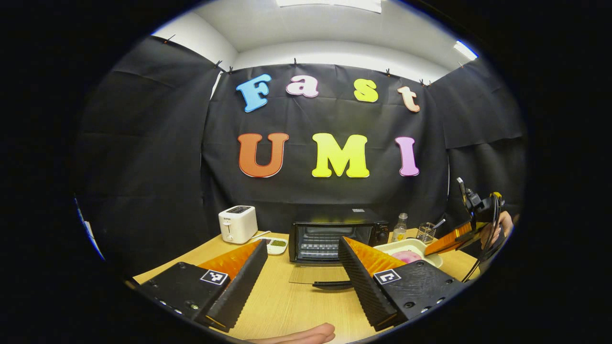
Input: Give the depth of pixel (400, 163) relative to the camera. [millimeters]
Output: Around 843 millimeters
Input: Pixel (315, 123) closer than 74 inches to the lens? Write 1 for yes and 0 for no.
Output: 1
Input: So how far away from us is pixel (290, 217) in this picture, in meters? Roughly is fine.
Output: Around 0.87 meters
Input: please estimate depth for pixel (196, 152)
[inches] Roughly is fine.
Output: Around 30 inches
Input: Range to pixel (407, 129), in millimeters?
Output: Around 839 millimeters
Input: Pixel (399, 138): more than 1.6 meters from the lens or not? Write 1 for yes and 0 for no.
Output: 0
